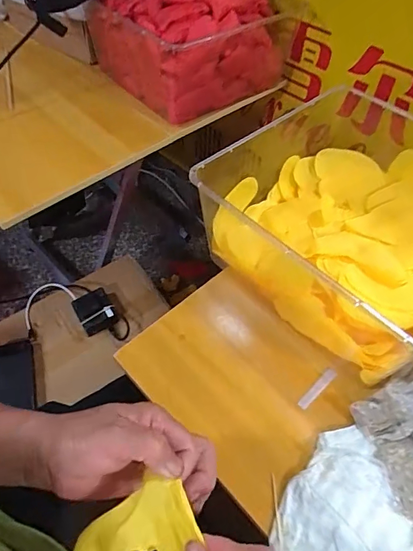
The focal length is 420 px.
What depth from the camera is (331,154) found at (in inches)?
24.01

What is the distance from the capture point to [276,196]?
0.617 m

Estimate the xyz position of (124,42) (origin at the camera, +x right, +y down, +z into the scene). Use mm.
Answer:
(-130, -372, 647)

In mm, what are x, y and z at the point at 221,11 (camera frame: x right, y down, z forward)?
(24, -411, 633)

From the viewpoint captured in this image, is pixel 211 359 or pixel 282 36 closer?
pixel 211 359

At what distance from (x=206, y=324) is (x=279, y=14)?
53.3cm

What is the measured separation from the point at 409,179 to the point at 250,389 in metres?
0.357

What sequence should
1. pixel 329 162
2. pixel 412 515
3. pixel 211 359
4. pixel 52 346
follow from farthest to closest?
pixel 52 346 > pixel 329 162 > pixel 211 359 > pixel 412 515

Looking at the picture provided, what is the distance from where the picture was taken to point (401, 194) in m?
0.584

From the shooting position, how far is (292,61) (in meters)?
0.807

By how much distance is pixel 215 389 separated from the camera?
18.78 inches

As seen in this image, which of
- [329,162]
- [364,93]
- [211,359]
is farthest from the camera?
[364,93]

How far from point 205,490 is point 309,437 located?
17.1cm

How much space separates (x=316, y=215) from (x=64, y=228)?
34.82 inches

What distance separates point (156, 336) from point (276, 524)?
0.728 ft

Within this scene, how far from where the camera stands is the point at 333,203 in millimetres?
586

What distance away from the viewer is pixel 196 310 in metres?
0.519

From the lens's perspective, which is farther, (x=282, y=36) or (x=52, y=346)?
(x=52, y=346)

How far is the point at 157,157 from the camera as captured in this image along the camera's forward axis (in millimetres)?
1321

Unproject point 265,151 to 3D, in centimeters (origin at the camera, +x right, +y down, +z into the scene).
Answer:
(15.0, -31.8, 106.7)

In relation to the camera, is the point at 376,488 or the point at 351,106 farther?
the point at 351,106

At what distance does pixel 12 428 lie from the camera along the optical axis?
1.028 ft

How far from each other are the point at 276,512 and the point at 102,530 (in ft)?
0.597
